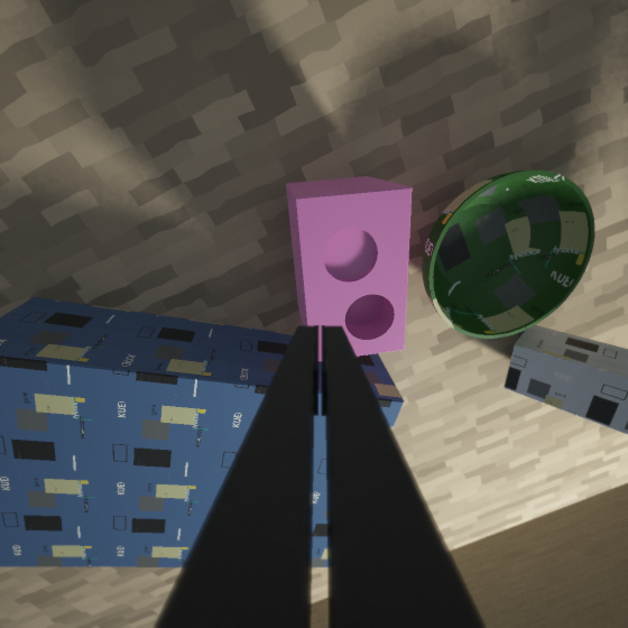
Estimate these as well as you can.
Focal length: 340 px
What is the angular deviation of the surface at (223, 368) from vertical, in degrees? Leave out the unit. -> 0
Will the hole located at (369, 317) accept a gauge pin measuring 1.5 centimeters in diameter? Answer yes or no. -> Yes
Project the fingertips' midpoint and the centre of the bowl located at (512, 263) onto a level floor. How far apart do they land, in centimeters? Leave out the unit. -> 13.2
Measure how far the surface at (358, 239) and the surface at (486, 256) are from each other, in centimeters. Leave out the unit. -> 13.7
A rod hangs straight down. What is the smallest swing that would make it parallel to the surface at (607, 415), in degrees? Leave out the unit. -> 40
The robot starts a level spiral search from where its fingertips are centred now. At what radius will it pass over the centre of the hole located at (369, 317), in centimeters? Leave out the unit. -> 4.2
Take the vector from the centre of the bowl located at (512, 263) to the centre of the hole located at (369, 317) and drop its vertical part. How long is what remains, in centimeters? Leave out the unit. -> 9.8
